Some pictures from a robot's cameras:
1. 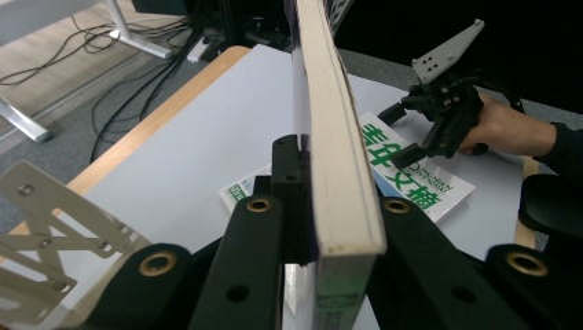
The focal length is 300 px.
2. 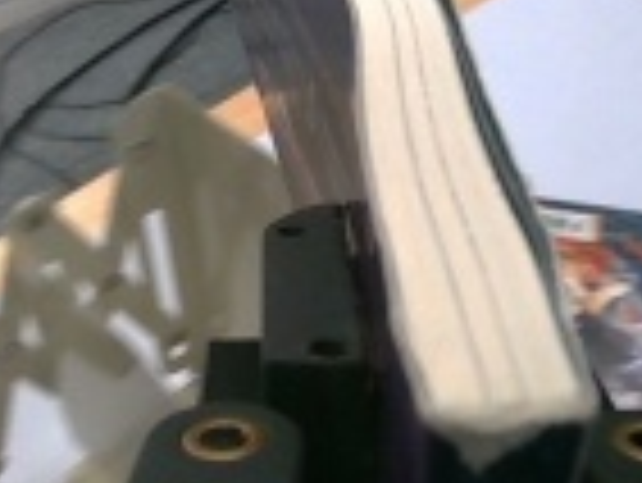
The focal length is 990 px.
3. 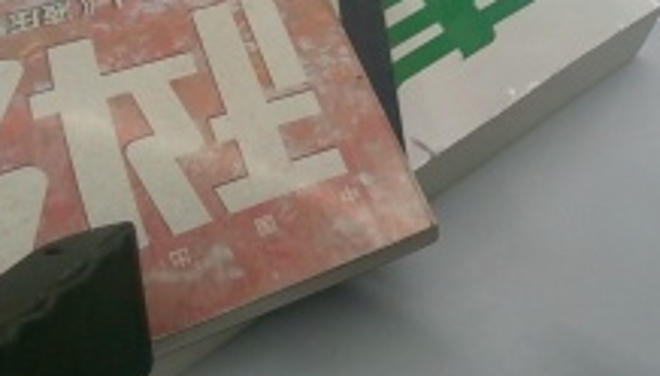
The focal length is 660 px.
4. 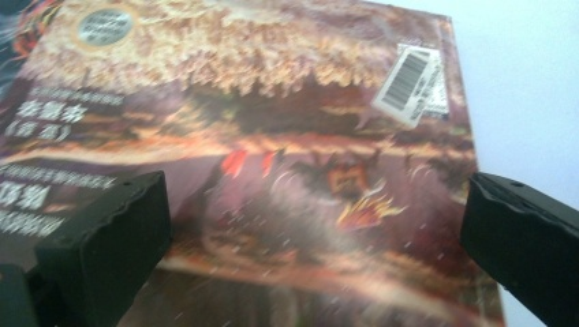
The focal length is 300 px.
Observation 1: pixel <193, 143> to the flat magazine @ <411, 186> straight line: 316mm.
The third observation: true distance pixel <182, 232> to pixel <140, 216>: 7mm.
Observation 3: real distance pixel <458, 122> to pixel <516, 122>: 16mm.
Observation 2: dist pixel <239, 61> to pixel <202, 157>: 1452mm.
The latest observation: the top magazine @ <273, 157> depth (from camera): 101mm.
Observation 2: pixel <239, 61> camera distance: 1780mm.
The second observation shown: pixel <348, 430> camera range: 82mm.
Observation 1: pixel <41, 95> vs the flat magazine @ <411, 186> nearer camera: The flat magazine @ <411, 186>.
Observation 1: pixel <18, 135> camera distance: 1374mm.
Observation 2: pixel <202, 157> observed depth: 360mm.
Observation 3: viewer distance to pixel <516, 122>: 132mm.
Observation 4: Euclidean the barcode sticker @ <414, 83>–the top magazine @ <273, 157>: 77mm.
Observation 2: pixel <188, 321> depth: 437mm.
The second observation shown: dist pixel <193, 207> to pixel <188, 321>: 67mm.
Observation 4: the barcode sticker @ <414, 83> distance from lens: 132mm.
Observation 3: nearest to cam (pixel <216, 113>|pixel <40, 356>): Pixel <40, 356>.
